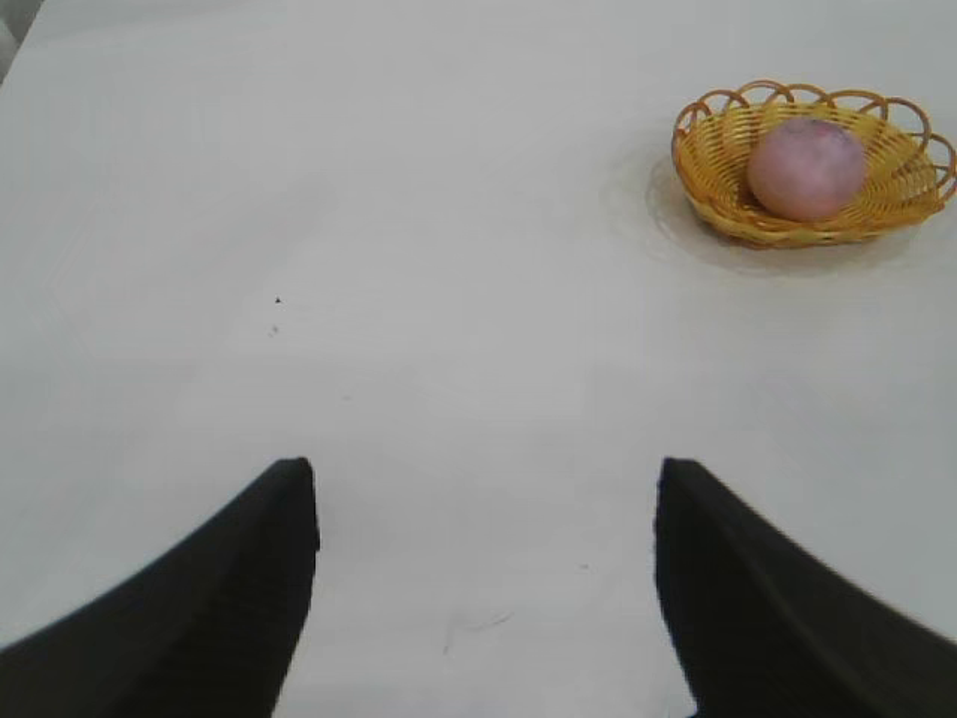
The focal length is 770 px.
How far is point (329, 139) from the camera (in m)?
0.44
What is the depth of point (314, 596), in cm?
28.5
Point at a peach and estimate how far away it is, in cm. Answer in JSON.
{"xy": [806, 168], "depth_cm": 38.9}
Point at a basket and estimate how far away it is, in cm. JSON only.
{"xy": [714, 165], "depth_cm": 43.3}
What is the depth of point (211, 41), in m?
0.49
